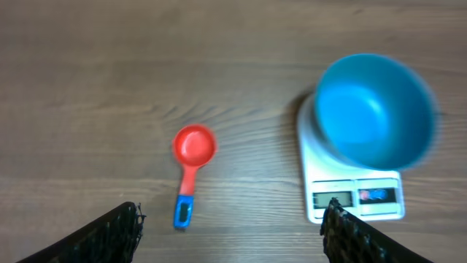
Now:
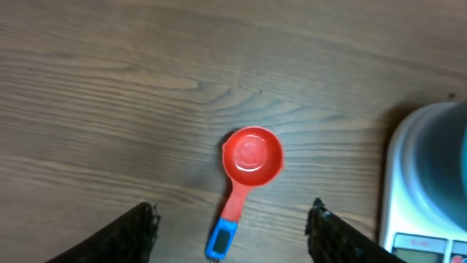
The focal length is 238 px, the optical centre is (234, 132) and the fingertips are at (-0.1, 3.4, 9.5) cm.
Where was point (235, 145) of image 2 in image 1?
[182, 141]
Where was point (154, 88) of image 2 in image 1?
[122, 116]
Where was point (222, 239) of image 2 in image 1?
[183, 210]
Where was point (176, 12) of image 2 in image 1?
[133, 62]
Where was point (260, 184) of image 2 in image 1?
[204, 163]
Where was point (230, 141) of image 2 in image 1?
[176, 138]
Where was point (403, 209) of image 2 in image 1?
[316, 164]
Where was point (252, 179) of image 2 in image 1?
[196, 161]
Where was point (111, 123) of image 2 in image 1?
[94, 145]
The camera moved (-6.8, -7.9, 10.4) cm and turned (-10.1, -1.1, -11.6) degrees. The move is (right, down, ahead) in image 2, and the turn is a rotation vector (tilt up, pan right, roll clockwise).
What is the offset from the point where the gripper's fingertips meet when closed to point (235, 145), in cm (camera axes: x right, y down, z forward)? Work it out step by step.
Same point in image 1: (182, 141)
Lens distortion: small
With the camera's turn undone = (182, 141) rotated by (10.1, 1.1, 11.6) degrees = (190, 89)
Parallax in y = 89 - 145 = -56 px
Pixels from centre = 89 - 132 = -43 px
Depth = (focal length * move down - pixels from centre * move ahead) / parallax = (238 * (-7.9) - (-43) * 10.4) / (-56) = (-1880.2 - (-447.2)) / (-56) = -1433 / (-56) = 25.6 cm
Right of the camera = (x - centre x) * depth / focal length = (235 - 234) * 25.6 / 238 = 0.1 cm
Down from the camera = (y - centre y) * depth / focal length = (145 - 132) * 25.6 / 238 = 1.4 cm
From the fingertips = (right, down, depth) - fingertips = (0.1, 1.4, 25.6) - (-0.1, 3.4, 9.5) = (0.2, -2.0, 16.1) cm
Would the fingertips close on that exact spot? no
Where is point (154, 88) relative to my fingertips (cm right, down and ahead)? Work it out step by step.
Same point in image 1: (122, 116)
Lens distortion: small
With the camera's turn undone = (122, 116) rotated by (10.1, 1.1, 11.6) degrees = (134, 51)
Parallax in y = 51 - 88 = -37 px
Pixels from centre = 51 - 132 = -81 px
Depth = (focal length * move down - pixels from centre * move ahead) / parallax = (238 * (-7.9) - (-81) * 10.4) / (-37) = (-1880.2 - (-842.4)) / (-37) = -1037.8 / (-37) = 28.0 cm
Right of the camera = (x - centre x) * depth / focal length = (154 - 234) * 28.0 / 238 = -9.4 cm
Down from the camera = (y - centre y) * depth / focal length = (88 - 132) * 28.0 / 238 = -5.2 cm
From the fingertips = (right, down, depth) - fingertips = (-9.4, -5.2, 28.0) - (-0.1, 3.4, 9.5) = (-9.3, -8.6, 18.5) cm
Would the fingertips close on that exact spot? no
